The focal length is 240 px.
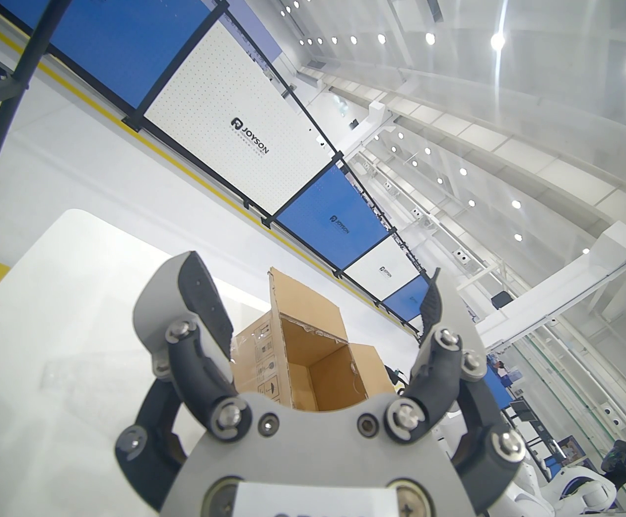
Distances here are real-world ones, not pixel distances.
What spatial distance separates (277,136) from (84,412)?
239.9cm

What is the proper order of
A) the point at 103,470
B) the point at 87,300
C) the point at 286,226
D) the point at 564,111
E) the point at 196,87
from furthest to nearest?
1. the point at 564,111
2. the point at 286,226
3. the point at 196,87
4. the point at 87,300
5. the point at 103,470

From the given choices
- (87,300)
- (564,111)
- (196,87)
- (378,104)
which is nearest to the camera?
(87,300)

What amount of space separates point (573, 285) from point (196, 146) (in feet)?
20.897

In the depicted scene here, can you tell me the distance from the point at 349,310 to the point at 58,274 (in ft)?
10.203

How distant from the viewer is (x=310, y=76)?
771.4cm

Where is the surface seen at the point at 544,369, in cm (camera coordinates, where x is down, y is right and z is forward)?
(274.7, 570.8, 526.0)

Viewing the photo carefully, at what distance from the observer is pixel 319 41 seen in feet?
24.846

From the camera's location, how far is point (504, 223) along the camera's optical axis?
242.08 inches

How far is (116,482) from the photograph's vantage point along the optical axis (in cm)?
27.4

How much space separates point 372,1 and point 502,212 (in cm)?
614.9

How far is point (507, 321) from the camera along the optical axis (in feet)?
15.329

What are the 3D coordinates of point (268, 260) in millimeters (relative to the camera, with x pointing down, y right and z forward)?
(18, -439, 2383)

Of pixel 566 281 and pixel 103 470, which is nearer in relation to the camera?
pixel 103 470

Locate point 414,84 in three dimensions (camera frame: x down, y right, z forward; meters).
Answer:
(-4.659, 2.704, 6.030)

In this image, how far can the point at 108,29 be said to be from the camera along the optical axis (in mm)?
1502

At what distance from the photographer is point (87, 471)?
261mm

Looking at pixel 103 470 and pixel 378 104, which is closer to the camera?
pixel 103 470

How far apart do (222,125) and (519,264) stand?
7644mm

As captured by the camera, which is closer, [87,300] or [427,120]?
[87,300]

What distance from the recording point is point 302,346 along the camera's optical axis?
61.6 cm

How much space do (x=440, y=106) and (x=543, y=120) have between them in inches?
97.47

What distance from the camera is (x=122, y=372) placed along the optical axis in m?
0.362
